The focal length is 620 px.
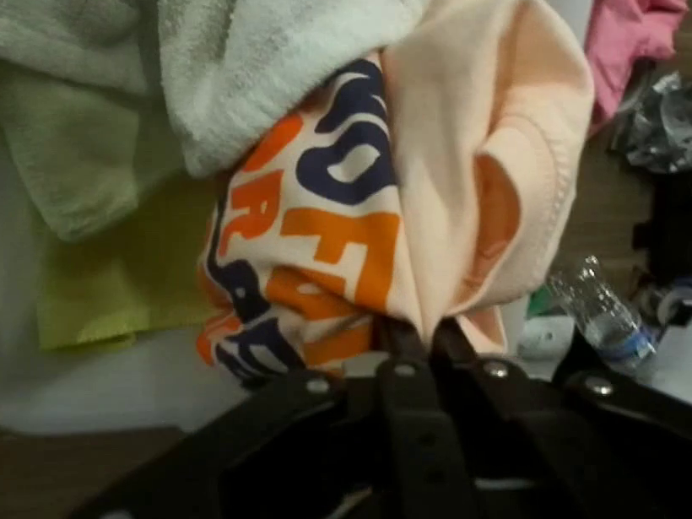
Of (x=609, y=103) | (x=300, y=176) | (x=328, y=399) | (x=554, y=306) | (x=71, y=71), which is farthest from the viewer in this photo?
(x=554, y=306)

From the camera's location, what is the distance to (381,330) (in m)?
0.15

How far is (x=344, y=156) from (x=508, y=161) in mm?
40

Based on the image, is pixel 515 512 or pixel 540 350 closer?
pixel 515 512

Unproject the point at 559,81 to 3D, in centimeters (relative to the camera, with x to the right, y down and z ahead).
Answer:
(5.6, -4.7, 16.7)

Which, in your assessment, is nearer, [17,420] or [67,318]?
[17,420]

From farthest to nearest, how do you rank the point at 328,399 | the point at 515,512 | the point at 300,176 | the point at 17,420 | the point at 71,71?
the point at 17,420
the point at 71,71
the point at 300,176
the point at 328,399
the point at 515,512

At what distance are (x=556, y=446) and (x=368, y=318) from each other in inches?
2.54

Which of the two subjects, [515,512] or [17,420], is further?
[17,420]

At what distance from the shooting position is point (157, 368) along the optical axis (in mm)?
304

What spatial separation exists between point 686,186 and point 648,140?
0.281 ft

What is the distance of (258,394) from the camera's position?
0.384 ft

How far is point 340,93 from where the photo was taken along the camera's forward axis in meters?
0.17

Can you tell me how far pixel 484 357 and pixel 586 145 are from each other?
0.64 meters

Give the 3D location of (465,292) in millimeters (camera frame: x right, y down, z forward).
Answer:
(30, 8, 159)

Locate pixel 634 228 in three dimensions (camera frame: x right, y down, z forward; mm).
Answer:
(343, -37, 769)

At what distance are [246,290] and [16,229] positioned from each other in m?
0.17

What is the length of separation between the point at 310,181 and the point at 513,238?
0.05 meters

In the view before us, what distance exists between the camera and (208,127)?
0.18 m

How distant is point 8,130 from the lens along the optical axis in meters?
0.23

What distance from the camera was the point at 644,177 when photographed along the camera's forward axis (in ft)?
2.44

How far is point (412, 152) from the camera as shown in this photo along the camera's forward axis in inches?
6.44

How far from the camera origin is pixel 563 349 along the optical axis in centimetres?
78.7
